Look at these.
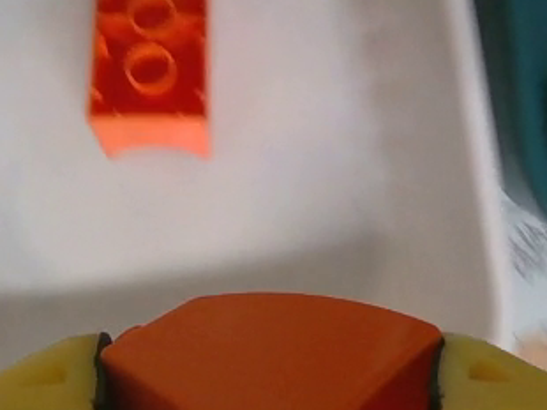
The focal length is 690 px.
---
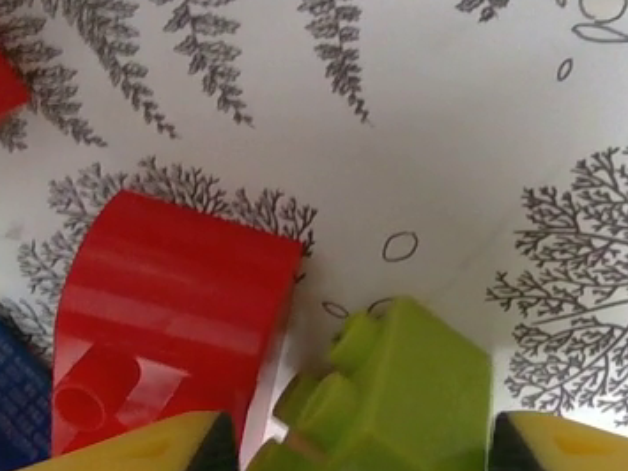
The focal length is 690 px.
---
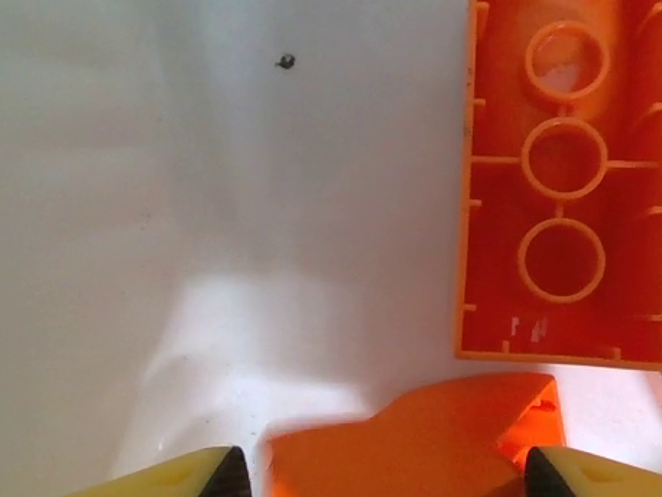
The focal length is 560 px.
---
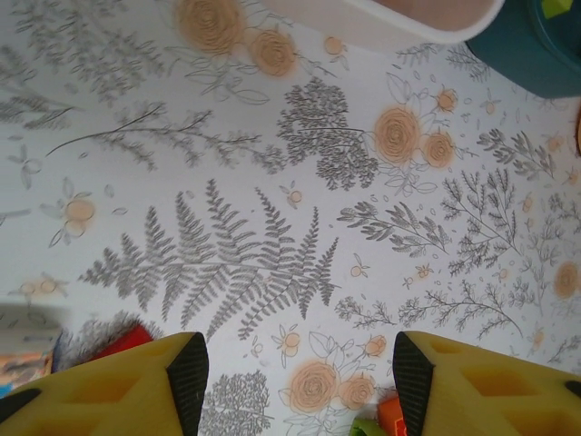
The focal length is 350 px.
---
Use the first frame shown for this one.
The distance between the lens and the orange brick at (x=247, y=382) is 7.8 cm.
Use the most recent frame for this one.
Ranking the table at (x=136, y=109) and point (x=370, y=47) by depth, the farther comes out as point (x=370, y=47).
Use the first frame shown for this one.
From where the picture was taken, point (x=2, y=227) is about 21.2 cm away.
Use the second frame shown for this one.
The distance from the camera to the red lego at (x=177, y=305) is 10.4 cm.
